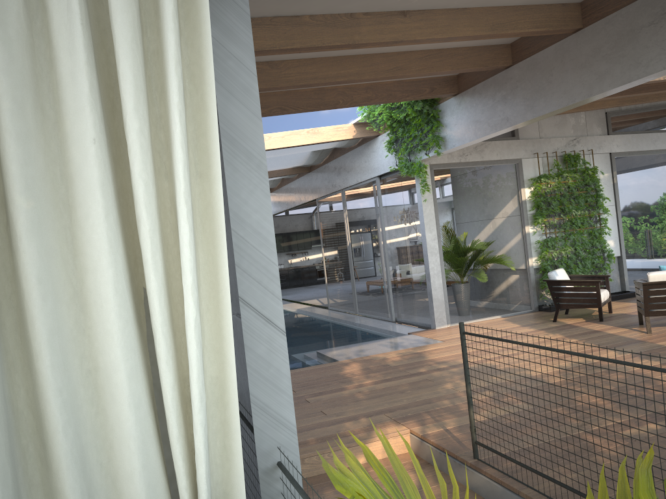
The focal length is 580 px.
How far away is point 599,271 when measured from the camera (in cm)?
1027

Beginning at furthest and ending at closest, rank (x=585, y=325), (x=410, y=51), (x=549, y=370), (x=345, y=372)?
(x=585, y=325)
(x=345, y=372)
(x=410, y=51)
(x=549, y=370)

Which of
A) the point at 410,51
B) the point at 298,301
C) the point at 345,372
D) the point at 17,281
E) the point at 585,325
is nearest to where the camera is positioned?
the point at 17,281

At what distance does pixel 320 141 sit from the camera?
10064 millimetres

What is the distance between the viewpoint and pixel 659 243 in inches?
433

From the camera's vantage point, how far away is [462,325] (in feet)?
12.5

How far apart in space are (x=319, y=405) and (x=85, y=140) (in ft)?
14.6

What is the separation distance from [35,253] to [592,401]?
15.0ft

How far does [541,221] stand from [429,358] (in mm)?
3982

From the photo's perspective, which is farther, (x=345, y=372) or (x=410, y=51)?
(x=345, y=372)

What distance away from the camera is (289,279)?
77.3ft

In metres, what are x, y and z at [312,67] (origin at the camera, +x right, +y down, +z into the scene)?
(-0.21, -1.90, 6.01)

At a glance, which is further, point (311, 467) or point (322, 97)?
point (322, 97)

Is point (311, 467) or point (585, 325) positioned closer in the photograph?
point (311, 467)

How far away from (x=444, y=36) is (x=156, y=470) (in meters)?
4.72

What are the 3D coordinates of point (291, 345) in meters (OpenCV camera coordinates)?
(-0.70, 1.63, 9.72)

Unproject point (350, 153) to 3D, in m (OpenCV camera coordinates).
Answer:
(0.37, -1.96, 11.78)

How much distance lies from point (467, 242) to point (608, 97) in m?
3.06

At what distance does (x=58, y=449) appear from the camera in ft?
4.74

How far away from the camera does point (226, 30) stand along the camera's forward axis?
71.3 inches

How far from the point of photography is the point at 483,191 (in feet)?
31.8

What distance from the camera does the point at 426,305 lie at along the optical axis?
31.7ft

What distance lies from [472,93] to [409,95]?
830 millimetres
